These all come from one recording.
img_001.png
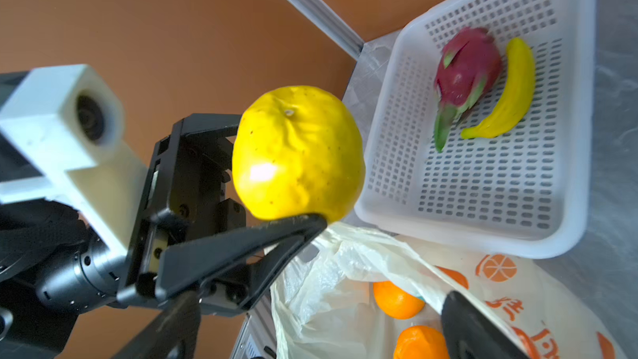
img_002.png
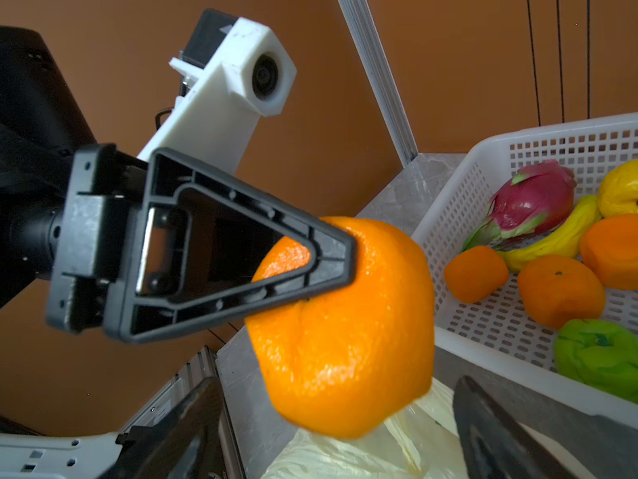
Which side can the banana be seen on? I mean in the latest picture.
right

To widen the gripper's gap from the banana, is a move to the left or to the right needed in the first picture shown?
left

